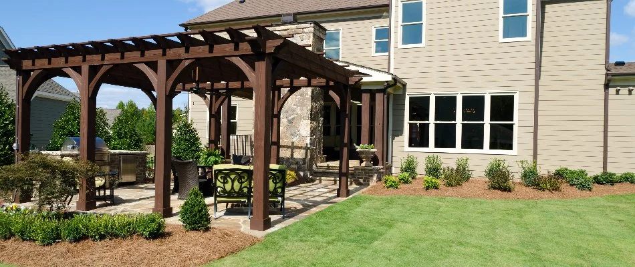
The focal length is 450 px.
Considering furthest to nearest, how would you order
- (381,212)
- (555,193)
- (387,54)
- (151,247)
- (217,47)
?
(387,54) → (555,193) → (381,212) → (217,47) → (151,247)

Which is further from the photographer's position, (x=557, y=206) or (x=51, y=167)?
(x=557, y=206)

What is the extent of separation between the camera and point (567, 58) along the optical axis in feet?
39.3

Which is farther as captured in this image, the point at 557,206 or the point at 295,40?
the point at 295,40

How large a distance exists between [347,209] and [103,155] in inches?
238

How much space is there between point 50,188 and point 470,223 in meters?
6.04

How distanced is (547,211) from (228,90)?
25.8ft

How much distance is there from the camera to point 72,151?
10.1 m

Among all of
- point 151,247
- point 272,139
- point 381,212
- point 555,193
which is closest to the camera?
point 151,247

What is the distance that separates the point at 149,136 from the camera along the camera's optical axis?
32188 millimetres

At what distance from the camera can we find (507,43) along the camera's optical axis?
12195 mm

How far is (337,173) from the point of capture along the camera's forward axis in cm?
1230

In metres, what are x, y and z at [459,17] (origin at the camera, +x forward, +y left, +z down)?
(12.65, -4.02, -3.30)

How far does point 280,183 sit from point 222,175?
0.91 m

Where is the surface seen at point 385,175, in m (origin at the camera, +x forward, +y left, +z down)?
(12.02, -1.83, 1.12)

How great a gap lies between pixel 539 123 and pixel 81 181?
36.4 ft

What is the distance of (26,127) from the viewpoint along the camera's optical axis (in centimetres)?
865

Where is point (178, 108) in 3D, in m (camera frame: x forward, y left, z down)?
(41.78, 12.97, -2.34)

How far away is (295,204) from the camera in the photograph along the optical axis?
8414mm

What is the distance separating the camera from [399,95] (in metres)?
13.2

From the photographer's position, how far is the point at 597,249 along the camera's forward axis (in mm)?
5660

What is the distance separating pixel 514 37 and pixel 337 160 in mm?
6575
